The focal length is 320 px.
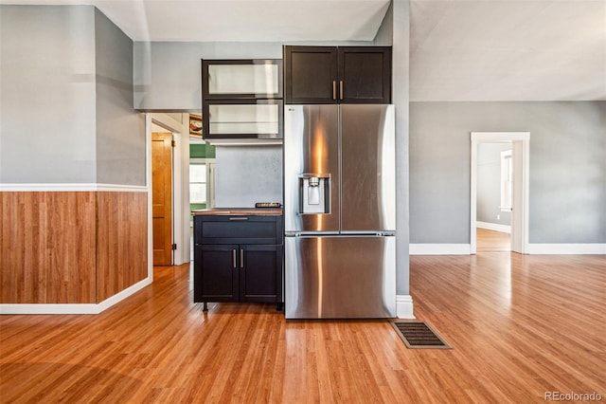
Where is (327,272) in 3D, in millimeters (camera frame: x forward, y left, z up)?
(2699, -202, -591)

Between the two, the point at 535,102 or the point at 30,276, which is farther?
the point at 535,102

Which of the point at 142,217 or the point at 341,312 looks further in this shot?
the point at 142,217

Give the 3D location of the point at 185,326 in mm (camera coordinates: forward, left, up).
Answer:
(2609, 954, -1008)

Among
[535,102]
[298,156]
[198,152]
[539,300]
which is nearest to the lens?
[298,156]

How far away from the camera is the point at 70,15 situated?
2875 mm

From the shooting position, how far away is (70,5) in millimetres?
2867

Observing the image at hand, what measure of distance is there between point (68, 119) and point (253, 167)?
174cm

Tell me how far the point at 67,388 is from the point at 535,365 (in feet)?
9.03

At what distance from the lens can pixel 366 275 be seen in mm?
2709

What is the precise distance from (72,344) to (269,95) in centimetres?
257

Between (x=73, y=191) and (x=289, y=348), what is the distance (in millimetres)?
2329

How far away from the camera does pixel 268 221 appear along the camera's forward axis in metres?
2.89

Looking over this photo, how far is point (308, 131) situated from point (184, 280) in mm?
2540

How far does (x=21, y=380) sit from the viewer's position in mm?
1854

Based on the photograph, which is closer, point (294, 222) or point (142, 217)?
point (294, 222)

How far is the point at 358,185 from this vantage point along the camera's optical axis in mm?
2703

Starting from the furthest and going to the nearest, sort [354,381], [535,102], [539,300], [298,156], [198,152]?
1. [198,152]
2. [535,102]
3. [539,300]
4. [298,156]
5. [354,381]

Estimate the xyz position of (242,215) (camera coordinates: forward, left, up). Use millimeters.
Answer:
(2889, 539, -123)

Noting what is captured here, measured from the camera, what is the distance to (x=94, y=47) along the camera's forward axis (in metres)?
2.90

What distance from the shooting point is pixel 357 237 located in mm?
2701

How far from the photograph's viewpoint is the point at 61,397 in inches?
66.8

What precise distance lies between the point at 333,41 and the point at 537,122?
14.2 ft
